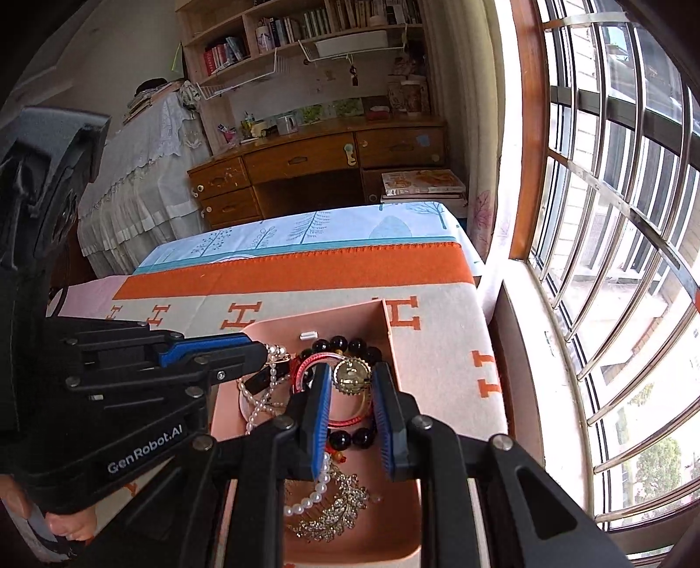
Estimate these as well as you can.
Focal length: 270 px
pixel (140,390) camera depth (cm) = 7.0
larger camera distance pixel (130,219) or pixel (491,400) = pixel (130,219)
pixel (274,353) distance to camera (cm) = 21.2
more remote of pixel (276,272) and pixel (153,155) = pixel (153,155)
range pixel (130,219) to pixel (222,161) (cm) = 76.6
pixel (222,161) distance to camera (cm) = 98.8
